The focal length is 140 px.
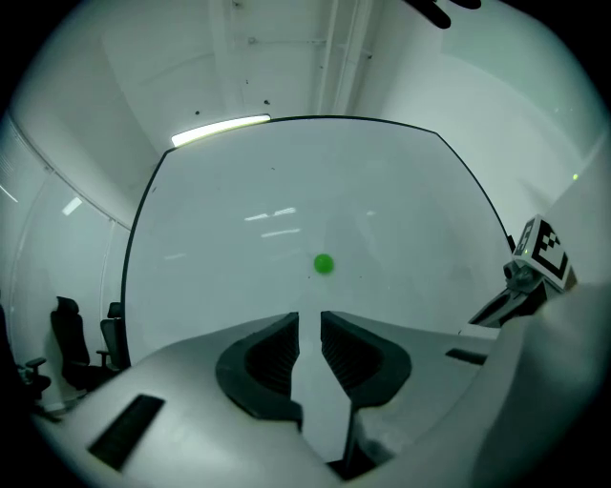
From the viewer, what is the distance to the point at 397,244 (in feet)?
0.782

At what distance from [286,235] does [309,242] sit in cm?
4.1

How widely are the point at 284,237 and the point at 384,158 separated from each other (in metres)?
0.344

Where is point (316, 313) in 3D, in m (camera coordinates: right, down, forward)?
(0.015, 0.103, 0.199)

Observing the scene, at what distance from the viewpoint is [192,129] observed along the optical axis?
108.8cm

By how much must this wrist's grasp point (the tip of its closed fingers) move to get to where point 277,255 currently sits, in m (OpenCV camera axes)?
(-0.056, -0.032, 0.122)

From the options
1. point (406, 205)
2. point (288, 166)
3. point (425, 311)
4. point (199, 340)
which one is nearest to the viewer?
point (199, 340)

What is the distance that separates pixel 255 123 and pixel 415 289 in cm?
64.1

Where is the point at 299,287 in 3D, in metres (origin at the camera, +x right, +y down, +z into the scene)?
(-0.011, 0.068, 0.213)

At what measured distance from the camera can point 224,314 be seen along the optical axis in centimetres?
19.6

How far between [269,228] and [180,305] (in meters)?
0.217

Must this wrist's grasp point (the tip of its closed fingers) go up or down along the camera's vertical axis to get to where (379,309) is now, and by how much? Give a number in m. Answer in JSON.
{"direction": "down", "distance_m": 0.050}

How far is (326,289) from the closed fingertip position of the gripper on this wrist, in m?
0.106

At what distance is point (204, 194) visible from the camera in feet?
0.920

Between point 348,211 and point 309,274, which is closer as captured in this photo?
point 309,274

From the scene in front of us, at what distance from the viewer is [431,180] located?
31.2cm

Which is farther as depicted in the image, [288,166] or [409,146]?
[409,146]

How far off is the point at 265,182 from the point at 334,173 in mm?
152

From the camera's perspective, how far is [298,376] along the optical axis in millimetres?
164

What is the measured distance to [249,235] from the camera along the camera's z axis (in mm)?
244

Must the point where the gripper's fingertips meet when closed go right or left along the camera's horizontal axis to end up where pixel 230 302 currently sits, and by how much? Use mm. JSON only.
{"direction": "left", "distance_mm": 128}

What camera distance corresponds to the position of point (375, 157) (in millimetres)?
330

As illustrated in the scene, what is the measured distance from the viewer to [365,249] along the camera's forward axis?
0.771 feet

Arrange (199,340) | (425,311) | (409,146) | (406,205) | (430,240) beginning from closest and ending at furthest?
(199,340) → (425,311) → (430,240) → (406,205) → (409,146)

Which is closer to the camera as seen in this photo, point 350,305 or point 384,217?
point 350,305

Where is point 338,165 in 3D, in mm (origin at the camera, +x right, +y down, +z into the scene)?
(75, -184, 312)
